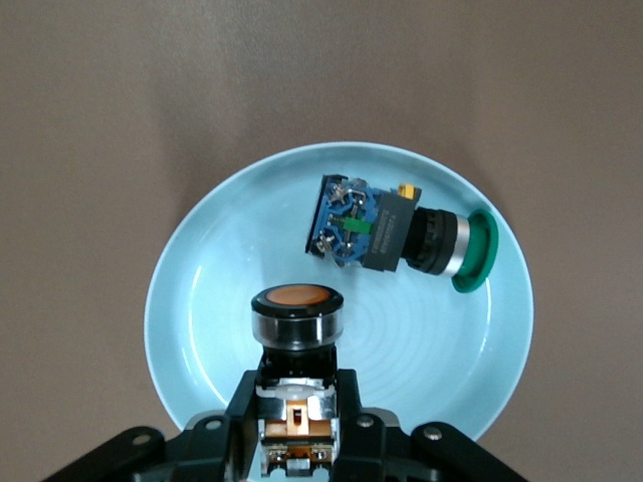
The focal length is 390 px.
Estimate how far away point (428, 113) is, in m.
0.180
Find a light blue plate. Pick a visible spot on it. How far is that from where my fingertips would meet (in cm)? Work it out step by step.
Where the fingertips would meet: at (300, 392), depth ≈ 16.4 cm
Light blue plate: at (436, 351), depth ≈ 21.1 cm
Forward = object depth - fingertip depth = 21.1 - 16.4 = 4.7 cm
Right of the fingertips ≈ 7.1 cm
Down from the fingertips ≈ -0.4 cm
Straight-line distance = √(forward² + right² + down²) = √(4.7² + 7.1² + (-0.4)²) = 8.5 cm
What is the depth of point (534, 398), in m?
0.226
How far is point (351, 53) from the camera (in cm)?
17.1
